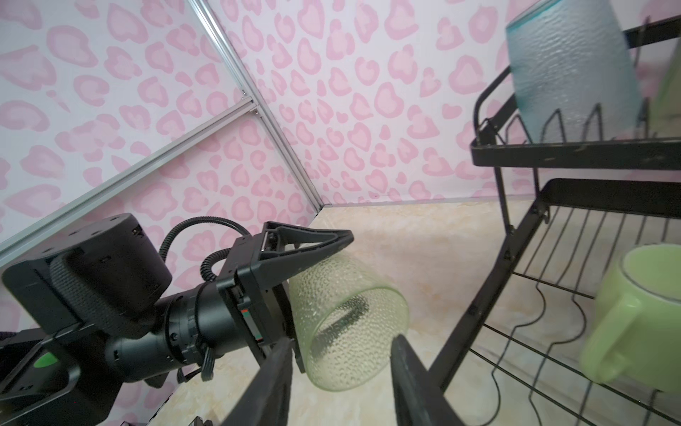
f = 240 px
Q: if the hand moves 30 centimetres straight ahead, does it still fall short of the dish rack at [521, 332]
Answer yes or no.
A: no
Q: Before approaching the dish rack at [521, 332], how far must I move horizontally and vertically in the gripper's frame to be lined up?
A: 225 millimetres right, then 165 millimetres down
